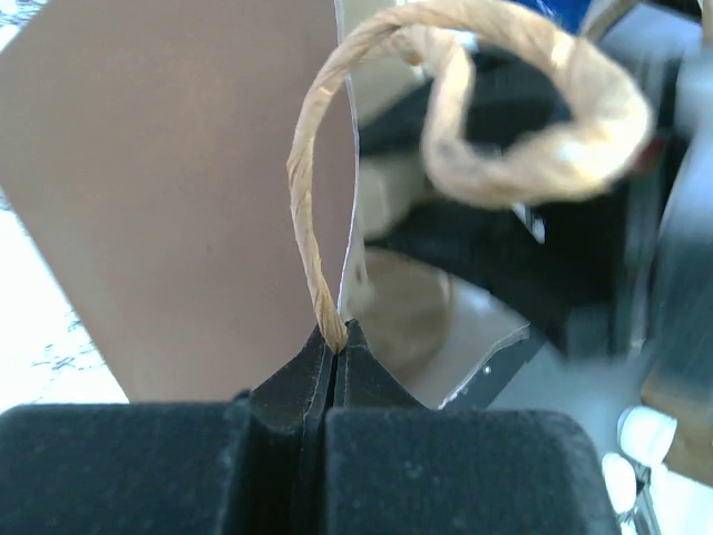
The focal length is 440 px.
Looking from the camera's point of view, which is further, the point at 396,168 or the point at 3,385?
the point at 3,385

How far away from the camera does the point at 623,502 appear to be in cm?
73.3

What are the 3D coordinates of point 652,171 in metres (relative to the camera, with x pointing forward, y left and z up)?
(0.099, -0.067, 0.023)

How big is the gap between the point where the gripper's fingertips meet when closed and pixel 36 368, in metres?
0.28

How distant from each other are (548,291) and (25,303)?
33.5 cm

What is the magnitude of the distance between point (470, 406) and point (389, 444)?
0.56m

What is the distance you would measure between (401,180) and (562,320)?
0.09 metres

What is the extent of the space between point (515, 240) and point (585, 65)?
7.4cm

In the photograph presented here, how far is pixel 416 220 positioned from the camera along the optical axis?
18.1 cm

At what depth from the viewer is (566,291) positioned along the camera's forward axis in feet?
0.41

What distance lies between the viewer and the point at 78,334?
0.32m

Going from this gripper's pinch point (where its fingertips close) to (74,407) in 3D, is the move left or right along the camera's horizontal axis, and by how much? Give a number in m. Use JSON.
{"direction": "left", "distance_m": 0.016}

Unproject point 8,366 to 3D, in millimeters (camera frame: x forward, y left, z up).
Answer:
(296, 241, -64)

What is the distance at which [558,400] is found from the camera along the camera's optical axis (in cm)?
65.9

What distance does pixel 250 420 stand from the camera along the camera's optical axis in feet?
0.12

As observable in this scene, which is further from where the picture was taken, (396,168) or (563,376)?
(563,376)

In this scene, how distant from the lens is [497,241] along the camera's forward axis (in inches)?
6.08

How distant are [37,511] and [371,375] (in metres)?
0.07

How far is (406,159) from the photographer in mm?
175

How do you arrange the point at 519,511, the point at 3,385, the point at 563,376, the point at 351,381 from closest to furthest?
1. the point at 519,511
2. the point at 351,381
3. the point at 3,385
4. the point at 563,376

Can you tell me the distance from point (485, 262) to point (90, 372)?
0.31 meters

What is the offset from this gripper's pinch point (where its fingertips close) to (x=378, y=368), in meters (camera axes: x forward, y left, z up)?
(-0.051, -0.011, -0.003)

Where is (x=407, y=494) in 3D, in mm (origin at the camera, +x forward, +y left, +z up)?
(30, -3, -15)

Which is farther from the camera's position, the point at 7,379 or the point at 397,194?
the point at 7,379

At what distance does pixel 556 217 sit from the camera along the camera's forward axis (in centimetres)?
13.8

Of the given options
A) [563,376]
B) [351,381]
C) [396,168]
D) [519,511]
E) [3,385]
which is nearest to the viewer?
[519,511]

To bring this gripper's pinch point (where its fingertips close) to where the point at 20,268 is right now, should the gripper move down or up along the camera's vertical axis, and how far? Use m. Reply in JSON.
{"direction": "up", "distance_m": 0.022}
